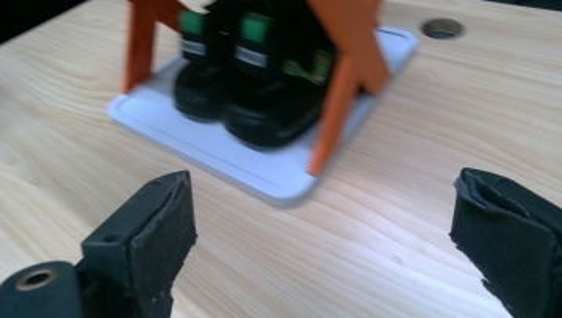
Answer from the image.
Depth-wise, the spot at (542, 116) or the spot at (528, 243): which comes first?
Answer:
spot at (528, 243)
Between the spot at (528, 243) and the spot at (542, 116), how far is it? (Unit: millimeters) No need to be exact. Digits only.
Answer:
288
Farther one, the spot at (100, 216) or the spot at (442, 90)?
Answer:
spot at (442, 90)
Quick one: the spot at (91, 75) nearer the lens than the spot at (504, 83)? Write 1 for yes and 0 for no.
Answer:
0
